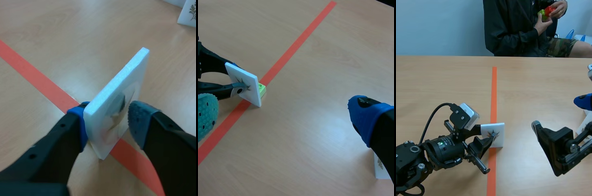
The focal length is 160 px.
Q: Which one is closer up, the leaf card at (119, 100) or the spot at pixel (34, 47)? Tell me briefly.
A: Going with the leaf card at (119, 100).
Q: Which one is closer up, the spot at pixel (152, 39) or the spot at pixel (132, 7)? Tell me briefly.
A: Going with the spot at pixel (152, 39).
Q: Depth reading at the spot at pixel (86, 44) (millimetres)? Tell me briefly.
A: Somewhere near 238 millimetres.
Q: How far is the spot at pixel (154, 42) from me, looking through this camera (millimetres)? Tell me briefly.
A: Somewhere near 248 millimetres.
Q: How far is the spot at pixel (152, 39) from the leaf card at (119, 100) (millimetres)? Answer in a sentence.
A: My estimate is 192 millimetres.
